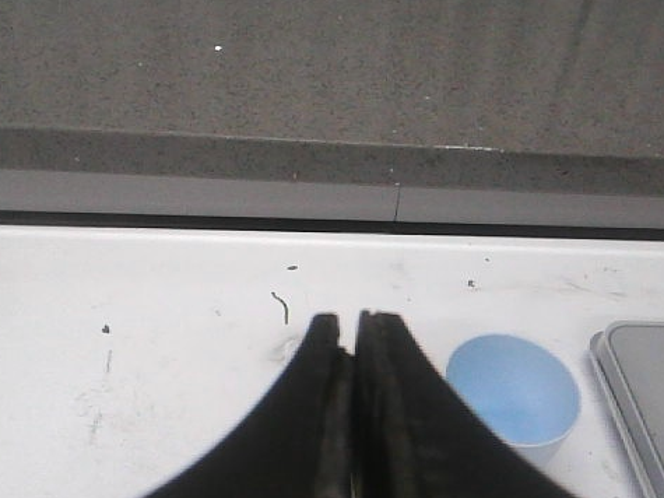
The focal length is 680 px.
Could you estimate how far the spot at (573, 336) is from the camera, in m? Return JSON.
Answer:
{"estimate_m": 0.52}
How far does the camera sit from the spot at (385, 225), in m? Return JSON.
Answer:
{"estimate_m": 0.61}
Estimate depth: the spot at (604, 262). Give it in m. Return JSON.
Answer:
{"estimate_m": 0.59}
